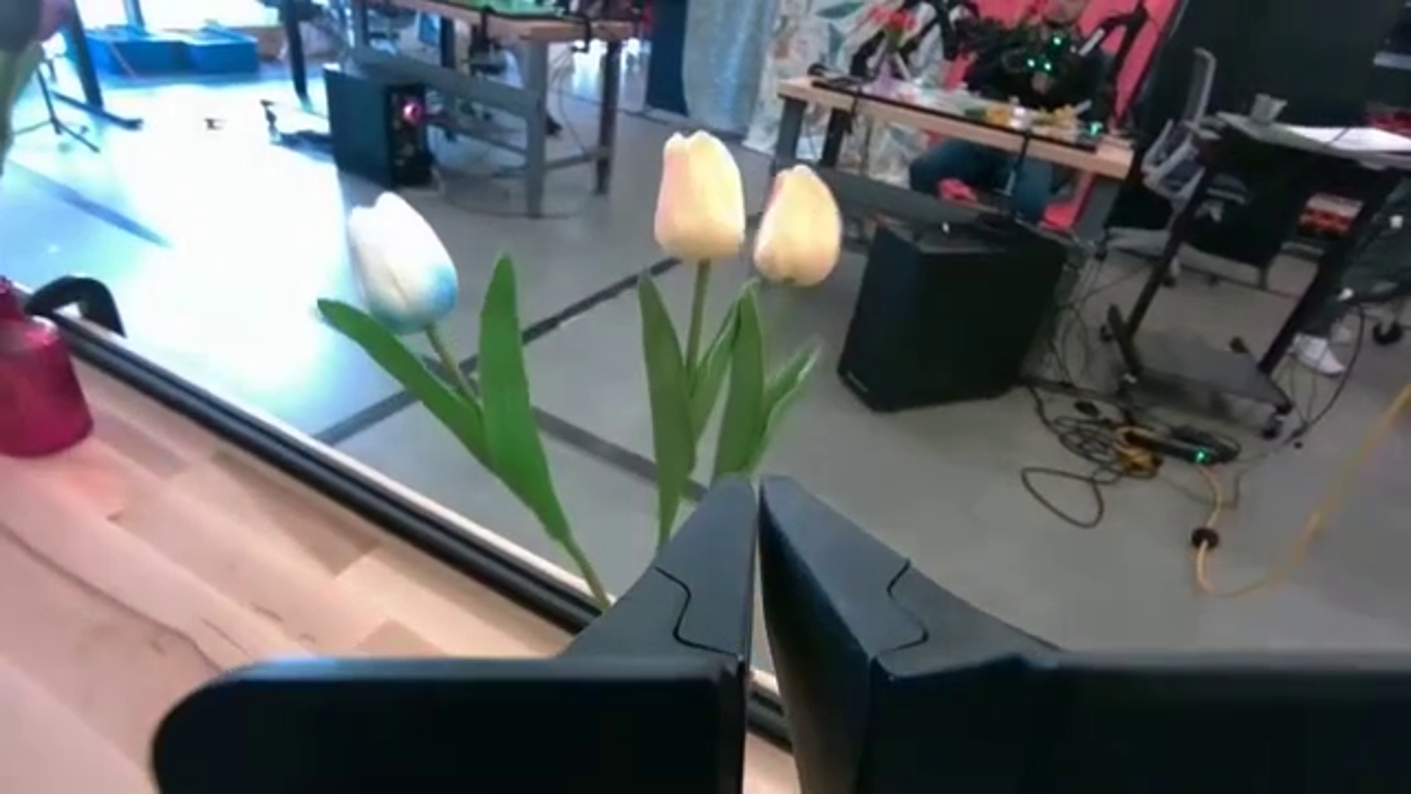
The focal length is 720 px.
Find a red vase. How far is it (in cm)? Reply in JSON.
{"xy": [47, 417], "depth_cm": 51.6}
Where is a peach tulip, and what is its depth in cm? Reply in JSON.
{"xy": [801, 228], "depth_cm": 28.6}
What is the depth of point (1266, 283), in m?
3.808
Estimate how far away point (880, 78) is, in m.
2.732
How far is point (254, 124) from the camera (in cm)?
391.5
